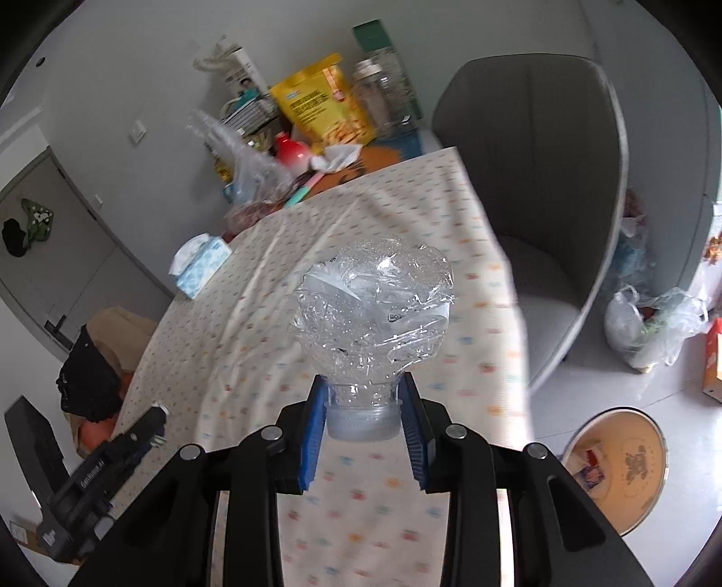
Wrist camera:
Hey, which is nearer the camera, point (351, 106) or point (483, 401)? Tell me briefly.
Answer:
I'd say point (483, 401).
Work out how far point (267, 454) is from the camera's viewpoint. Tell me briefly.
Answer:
Maybe 0.065 m.
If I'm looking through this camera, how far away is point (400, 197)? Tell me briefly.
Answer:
Around 0.383 m.
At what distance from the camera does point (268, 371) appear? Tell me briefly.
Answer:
It's roughly 0.274 m from the lens.
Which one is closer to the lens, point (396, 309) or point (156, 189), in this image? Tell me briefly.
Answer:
Point (396, 309) is nearer.
